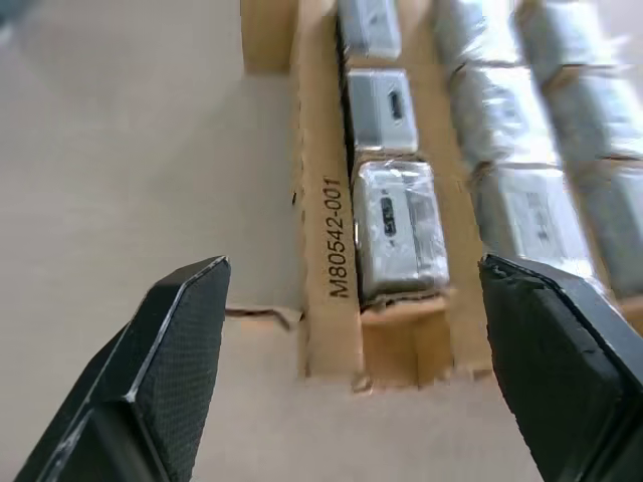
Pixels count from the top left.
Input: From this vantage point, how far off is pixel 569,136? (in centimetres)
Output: Roughly 16.2 cm
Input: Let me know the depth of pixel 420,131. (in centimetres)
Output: Roughly 16.1 cm
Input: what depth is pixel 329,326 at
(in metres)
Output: Roughly 0.125 m
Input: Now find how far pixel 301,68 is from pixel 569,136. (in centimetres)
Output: Roughly 11.6 cm
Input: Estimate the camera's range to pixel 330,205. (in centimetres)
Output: Roughly 14.7 cm
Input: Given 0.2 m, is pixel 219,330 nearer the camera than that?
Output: Yes
